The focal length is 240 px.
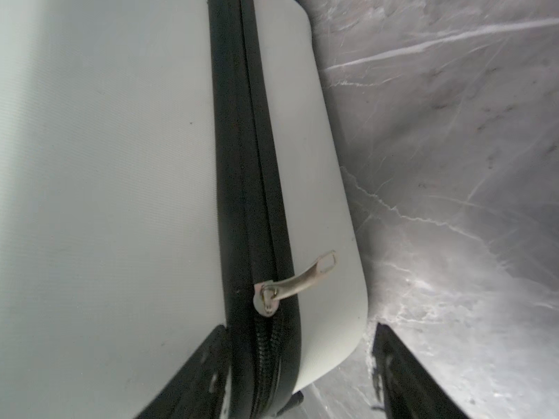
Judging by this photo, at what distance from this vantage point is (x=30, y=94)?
92 millimetres

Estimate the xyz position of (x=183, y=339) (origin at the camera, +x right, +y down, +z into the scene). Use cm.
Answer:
(-4.1, 5.3, 10.8)

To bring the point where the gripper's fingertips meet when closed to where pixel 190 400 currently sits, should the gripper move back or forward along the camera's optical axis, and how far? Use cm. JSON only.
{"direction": "back", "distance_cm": 2.8}

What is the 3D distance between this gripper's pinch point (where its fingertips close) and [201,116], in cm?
10.5

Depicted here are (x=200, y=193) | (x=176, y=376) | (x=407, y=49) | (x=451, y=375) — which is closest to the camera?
(x=176, y=376)

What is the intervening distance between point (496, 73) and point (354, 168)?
4.14 inches

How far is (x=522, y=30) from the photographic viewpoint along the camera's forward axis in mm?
112

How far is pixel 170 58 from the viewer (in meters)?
0.118

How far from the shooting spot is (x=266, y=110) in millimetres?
134

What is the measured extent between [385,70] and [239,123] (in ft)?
0.441

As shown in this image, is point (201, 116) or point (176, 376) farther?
point (201, 116)

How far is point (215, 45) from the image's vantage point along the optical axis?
0.413ft

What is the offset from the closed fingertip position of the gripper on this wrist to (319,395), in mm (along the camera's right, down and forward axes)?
(31, 118, 131)

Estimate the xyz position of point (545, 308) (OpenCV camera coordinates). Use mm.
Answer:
(129, 45, 104)

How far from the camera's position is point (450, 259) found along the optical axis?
0.138 metres

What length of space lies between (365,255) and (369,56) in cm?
15.9

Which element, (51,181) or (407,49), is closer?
(51,181)

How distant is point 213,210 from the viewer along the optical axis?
0.389 feet

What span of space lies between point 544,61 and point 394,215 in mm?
109

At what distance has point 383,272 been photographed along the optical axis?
0.575 ft

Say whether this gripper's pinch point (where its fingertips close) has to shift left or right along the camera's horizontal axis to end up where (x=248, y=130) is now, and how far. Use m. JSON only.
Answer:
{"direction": "left", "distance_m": 0.023}

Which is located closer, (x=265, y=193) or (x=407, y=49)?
(x=265, y=193)

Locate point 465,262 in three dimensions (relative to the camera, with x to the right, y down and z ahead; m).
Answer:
(0.111, 0.029, 0.132)

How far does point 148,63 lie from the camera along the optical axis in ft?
0.369

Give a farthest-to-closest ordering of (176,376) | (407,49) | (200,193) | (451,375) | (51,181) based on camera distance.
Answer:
(407,49) → (451,375) → (200,193) → (51,181) → (176,376)

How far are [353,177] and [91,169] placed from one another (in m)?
0.174

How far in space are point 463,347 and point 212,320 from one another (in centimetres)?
14.3
